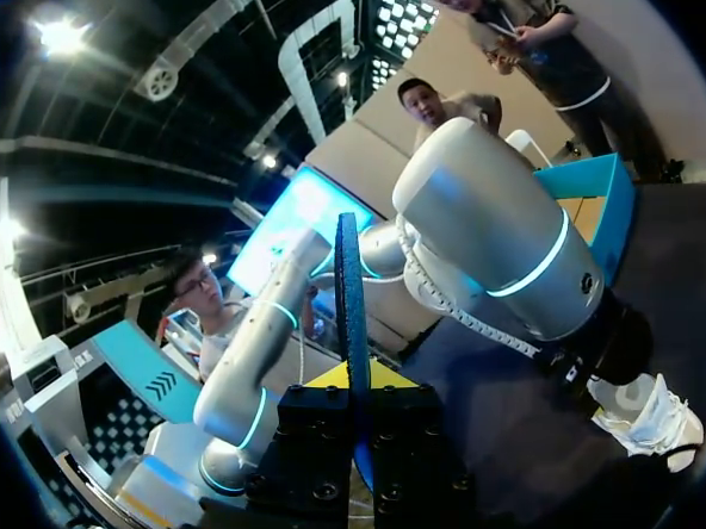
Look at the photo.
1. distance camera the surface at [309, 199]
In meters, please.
1.802 meters.
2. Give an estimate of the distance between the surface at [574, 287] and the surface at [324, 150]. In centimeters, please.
204.4 centimeters.
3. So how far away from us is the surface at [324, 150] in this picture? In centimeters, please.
189.8 centimeters.
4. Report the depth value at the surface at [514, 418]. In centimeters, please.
38.0 centimeters.
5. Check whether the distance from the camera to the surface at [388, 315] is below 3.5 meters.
Yes.
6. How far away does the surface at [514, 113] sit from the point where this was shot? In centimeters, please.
182.9 centimeters.
